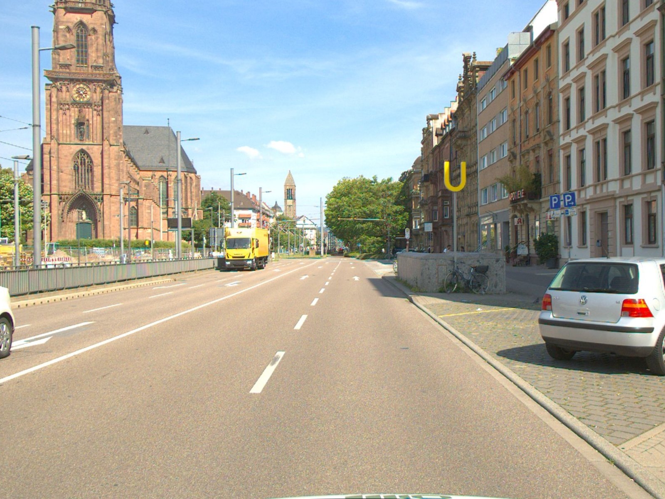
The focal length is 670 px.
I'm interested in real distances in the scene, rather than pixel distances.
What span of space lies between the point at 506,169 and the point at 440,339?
48.2m

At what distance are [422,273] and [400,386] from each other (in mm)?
16641

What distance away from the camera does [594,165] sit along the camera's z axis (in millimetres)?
36369

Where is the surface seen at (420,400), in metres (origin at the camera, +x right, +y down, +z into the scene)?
(0.90, 1.47, 6.83)

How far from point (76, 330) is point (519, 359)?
28.0 ft

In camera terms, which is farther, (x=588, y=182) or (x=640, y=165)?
(x=588, y=182)

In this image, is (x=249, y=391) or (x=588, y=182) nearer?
(x=249, y=391)

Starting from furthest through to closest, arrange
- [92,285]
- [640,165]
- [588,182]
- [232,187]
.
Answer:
[232,187] > [588,182] > [640,165] > [92,285]

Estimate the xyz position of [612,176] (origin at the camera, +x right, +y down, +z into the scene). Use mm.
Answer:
(14382, -3545, 33859)

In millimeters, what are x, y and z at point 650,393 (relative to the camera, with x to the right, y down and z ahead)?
(3385, 1457, 7006)

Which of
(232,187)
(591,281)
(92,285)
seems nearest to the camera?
(591,281)

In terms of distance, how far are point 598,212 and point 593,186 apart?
138 centimetres

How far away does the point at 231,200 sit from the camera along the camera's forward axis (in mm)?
63916

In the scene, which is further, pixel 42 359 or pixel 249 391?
pixel 42 359

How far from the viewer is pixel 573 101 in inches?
1574

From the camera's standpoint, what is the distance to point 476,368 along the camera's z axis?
28.5 ft

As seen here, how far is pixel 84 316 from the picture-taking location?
55.2 ft

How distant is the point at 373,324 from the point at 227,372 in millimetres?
5815

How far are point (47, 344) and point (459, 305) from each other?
1093 cm

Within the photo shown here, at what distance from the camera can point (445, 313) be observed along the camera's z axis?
52.5ft

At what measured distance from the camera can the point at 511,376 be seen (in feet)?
26.5

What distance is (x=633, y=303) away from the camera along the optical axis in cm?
841

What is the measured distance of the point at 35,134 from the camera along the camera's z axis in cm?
2402
